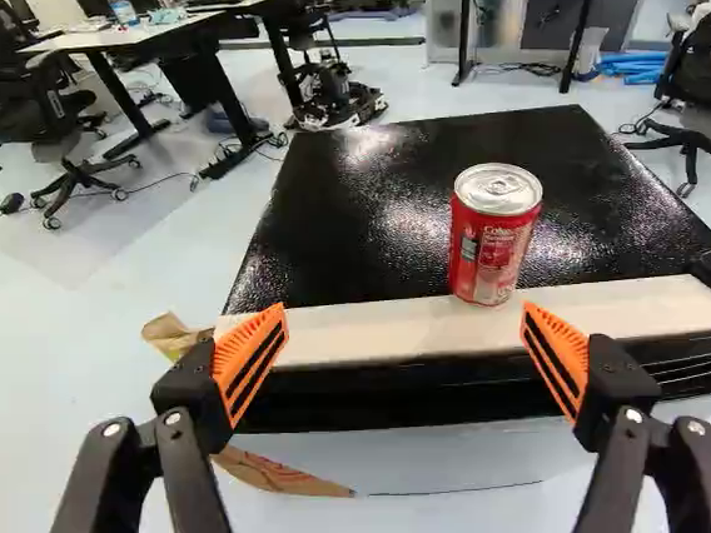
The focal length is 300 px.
(1) Find the true width of the red can at (492, 239). Measure in centimetres.
Solution: 5.2
(2) In terms of depth, which comes first from the camera: the fridge at (366, 220) or the white strip at (366, 330)?
Solution: white strip
(3) How far is the red can at (492, 239) from where the picture was taken, in centimetres?
Solution: 19.2
(4) Measure the fridge at (366, 220) to the white strip at (366, 330), straight line. Measure in centimetres.
Solution: 13.6
